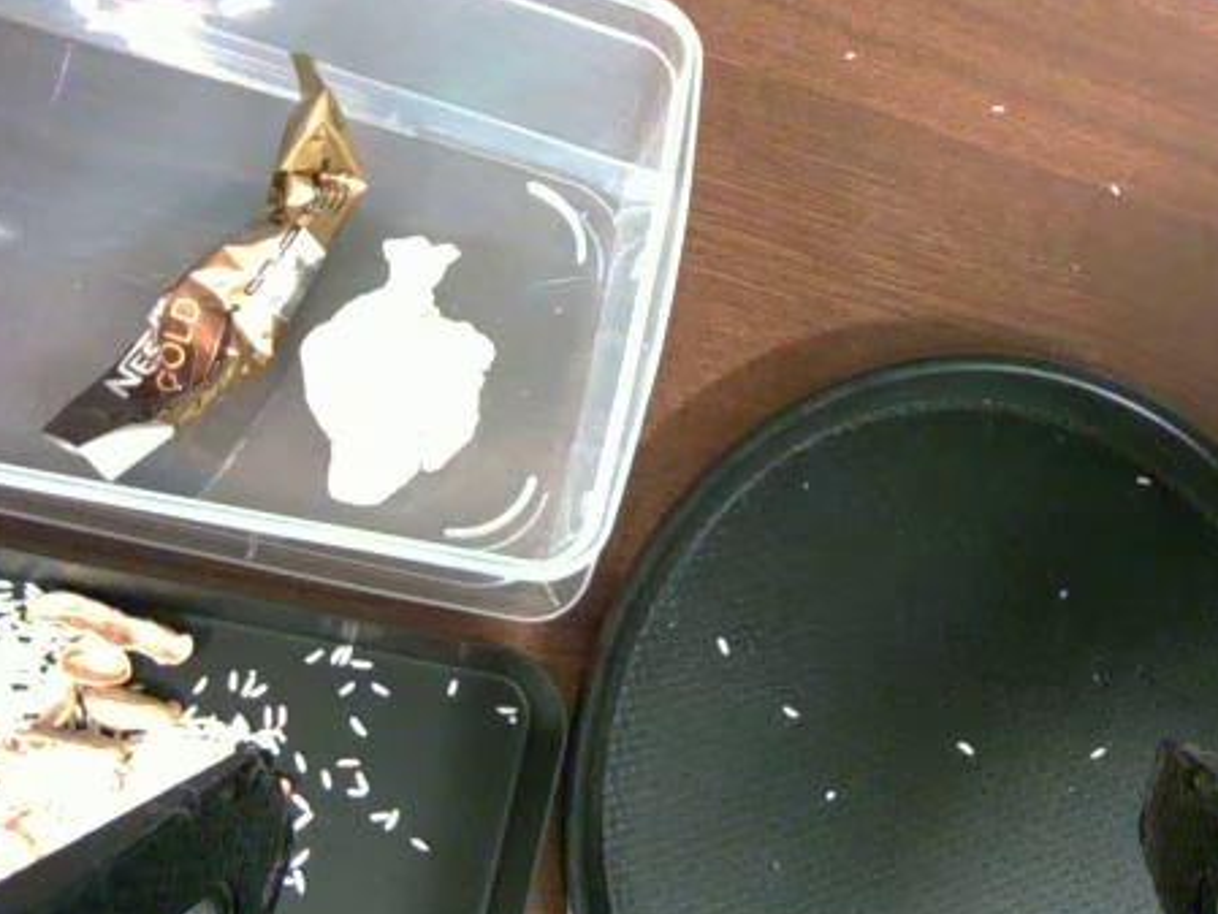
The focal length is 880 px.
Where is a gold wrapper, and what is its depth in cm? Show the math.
Pixel: (223, 307)
Endpoints: (104, 472), (343, 117)
Span in the image = sqrt((343 - 104)**2 + (472 - 117)**2) = 428 px
Real span ~ 14.1 cm
Distance = focal length * real span / span in the image = 880 * 14.1 / 428 = 29.0 cm
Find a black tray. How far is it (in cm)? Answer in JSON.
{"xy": [400, 904], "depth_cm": 29.8}
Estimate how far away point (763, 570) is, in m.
0.353
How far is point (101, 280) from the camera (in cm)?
31.2
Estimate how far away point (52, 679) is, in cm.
28.4
